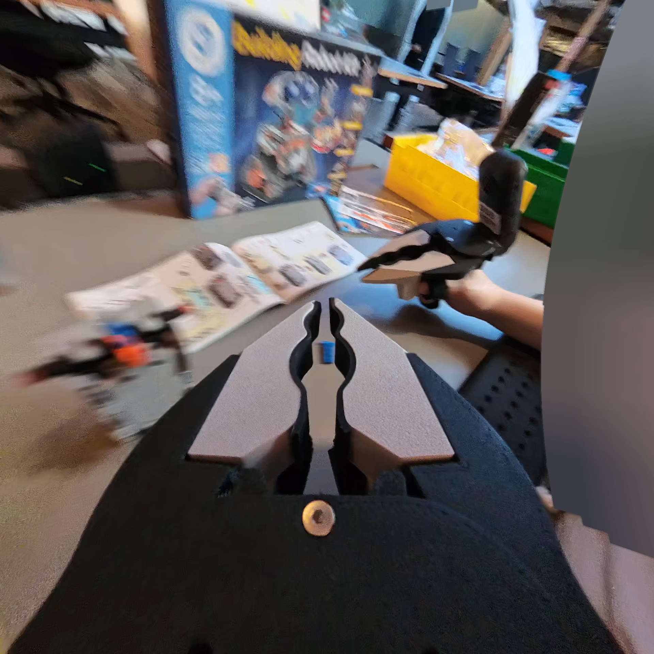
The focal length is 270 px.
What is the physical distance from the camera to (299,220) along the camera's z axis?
1.575ft

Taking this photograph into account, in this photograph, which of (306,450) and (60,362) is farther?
(306,450)

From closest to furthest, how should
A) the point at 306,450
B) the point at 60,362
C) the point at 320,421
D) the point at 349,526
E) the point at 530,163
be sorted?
1. the point at 349,526
2. the point at 60,362
3. the point at 306,450
4. the point at 320,421
5. the point at 530,163

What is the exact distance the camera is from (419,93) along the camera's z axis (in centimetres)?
257.8

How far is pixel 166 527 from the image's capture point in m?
0.05

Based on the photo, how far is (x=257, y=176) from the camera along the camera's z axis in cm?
42.5

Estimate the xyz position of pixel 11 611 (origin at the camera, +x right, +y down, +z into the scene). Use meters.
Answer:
(-0.174, 0.156, 0.151)

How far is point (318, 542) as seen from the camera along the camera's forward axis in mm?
47

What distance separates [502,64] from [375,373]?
289.03 inches

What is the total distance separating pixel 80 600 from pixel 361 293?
37.6 centimetres

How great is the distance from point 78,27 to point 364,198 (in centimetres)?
142.5

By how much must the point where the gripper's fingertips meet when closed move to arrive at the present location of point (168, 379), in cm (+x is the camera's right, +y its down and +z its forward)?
(-10.4, 4.9, 2.8)

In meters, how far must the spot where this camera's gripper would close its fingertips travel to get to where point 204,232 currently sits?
0.32

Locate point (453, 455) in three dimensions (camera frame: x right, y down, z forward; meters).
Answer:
(0.030, 0.030, 0.064)

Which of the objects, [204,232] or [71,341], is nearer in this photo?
[71,341]

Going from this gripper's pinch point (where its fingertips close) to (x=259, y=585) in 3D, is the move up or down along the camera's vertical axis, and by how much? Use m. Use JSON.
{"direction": "down", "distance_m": 0.054}

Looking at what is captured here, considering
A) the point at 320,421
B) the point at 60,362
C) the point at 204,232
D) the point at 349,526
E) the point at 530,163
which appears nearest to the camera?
the point at 349,526

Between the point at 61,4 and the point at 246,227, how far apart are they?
134.7cm

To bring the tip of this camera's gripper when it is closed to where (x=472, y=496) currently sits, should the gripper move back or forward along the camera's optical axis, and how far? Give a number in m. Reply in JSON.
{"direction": "back", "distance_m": 0.096}

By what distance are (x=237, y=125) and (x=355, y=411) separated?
416 mm

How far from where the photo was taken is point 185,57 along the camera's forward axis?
0.908 ft

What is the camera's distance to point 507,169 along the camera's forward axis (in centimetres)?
25.2

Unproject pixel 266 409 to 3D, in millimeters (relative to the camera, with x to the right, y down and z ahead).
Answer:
(-17, 23, 75)

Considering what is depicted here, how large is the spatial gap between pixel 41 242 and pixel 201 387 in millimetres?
385

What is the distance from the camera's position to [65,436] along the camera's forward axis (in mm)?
206

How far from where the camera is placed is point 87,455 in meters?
0.20

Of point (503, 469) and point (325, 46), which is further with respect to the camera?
point (325, 46)
